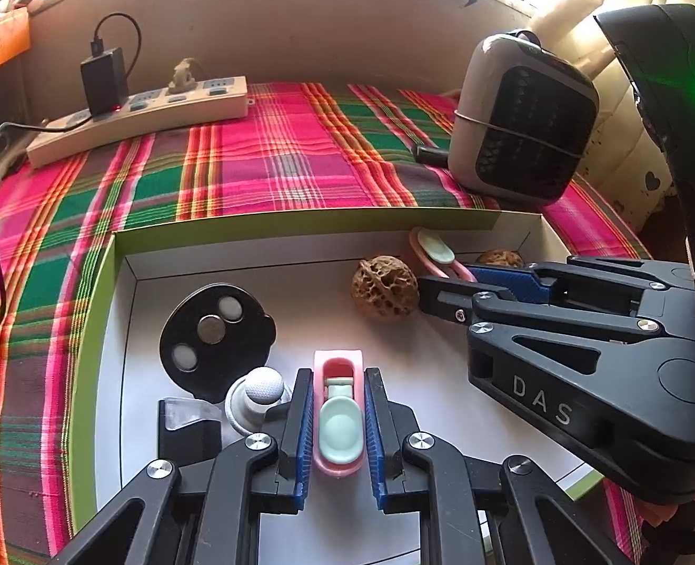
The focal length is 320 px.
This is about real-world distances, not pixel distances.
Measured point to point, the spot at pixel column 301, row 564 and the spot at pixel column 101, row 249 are 0.19 metres apart.
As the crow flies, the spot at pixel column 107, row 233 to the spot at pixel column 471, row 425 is 0.23 metres.
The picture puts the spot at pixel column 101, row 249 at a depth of 0.15 metres.
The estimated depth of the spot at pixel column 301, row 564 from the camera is 0.08 metres.
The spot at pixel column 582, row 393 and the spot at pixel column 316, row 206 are 0.18 metres apart.
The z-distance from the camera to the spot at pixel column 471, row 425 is 0.12 metres.
